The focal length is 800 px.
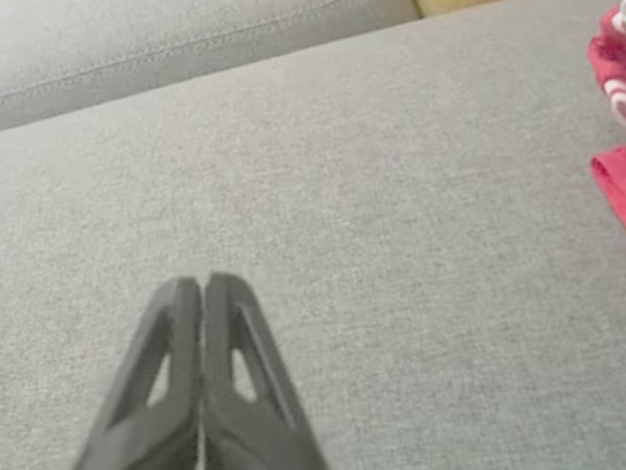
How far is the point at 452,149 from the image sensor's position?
348 mm

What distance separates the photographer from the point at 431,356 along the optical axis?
0.26 m

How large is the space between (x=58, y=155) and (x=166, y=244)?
5.38 inches

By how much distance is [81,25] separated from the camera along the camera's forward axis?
68.9 centimetres

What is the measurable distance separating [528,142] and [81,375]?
0.20 metres

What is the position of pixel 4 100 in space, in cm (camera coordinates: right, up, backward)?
(-26.7, 11.7, -66.1)

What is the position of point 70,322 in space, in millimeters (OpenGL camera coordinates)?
(-95, -34, -302)

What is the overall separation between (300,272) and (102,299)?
80 mm

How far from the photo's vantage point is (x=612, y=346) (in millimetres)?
253

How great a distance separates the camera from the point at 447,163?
13.37 inches

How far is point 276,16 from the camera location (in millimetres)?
660

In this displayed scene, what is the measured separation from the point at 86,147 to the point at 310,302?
0.20 meters

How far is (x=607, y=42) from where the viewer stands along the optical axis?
312mm

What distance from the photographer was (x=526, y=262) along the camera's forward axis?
28.6 centimetres

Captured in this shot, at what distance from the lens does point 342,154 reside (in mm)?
361

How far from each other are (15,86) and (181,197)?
0.38 metres

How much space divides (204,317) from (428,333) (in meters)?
0.18

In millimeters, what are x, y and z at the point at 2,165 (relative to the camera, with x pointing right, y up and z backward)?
(-179, 40, -438)
